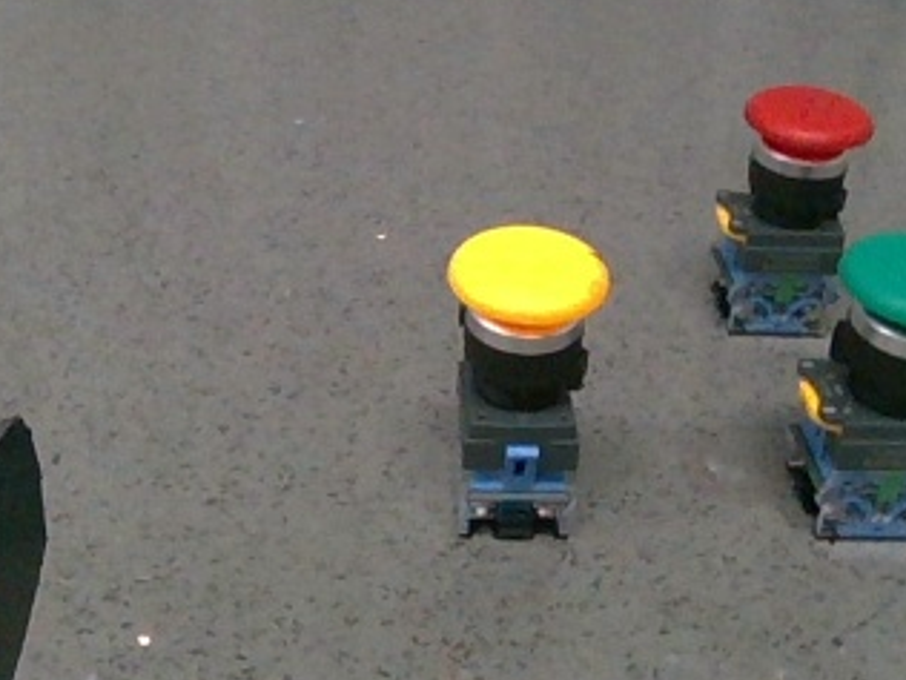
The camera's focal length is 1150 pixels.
Which way along the image's horizontal axis does the yellow button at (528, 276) need to go to meet the red cap at (809, 124)? Reply with left or right.
right

In the camera image, is the yellow button up or down from the red cap at (809, 124)?
down

Is the yellow button less than 6 cm wide from edge to edge? (yes/no)
yes

Would the red cap at (809, 124) be too wide to fit between fingers spread 2 cm apart? (yes/no)
yes

